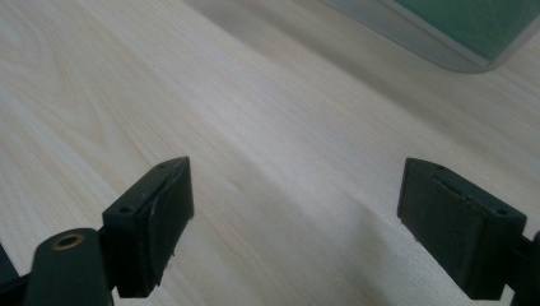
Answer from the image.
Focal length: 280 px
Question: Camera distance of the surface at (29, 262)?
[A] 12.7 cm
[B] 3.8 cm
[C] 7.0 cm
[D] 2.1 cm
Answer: [A]

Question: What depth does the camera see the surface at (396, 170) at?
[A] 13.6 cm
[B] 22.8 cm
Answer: [A]

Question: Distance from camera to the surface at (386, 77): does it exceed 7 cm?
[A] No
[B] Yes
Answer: [B]

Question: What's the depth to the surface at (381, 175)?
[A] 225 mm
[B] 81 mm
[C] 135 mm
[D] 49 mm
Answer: [C]

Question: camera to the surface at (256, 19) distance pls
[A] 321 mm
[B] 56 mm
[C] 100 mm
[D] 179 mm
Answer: [D]

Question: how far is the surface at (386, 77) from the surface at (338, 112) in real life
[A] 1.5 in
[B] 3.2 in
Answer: [A]

